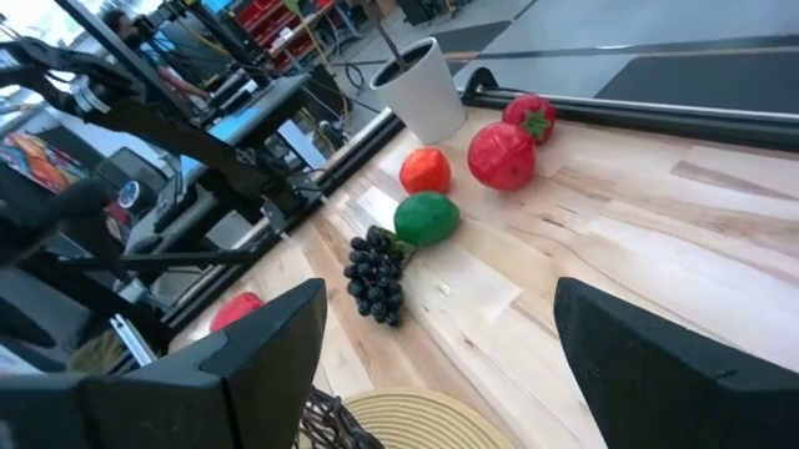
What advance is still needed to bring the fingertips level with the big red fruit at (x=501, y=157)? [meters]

0.372 m

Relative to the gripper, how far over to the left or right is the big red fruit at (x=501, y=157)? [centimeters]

10.0 cm to the right

